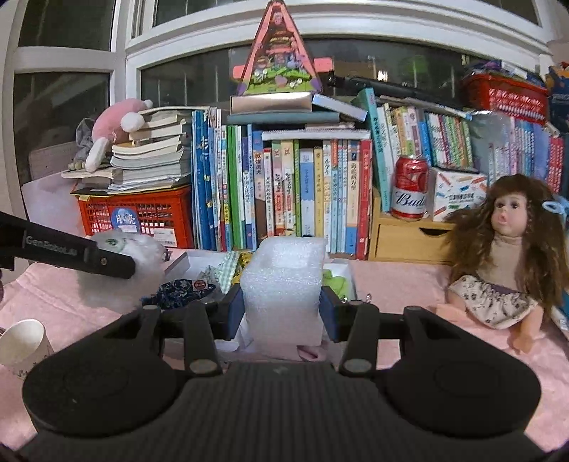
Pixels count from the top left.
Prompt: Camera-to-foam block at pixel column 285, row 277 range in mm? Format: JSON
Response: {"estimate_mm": 130}

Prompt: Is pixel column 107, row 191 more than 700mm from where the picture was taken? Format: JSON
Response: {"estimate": false}

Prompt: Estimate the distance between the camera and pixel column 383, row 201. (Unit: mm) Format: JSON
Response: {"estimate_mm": 486}

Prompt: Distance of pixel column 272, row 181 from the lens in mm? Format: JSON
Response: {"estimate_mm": 515}

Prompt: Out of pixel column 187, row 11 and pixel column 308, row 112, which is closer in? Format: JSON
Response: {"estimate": "pixel column 308, row 112"}

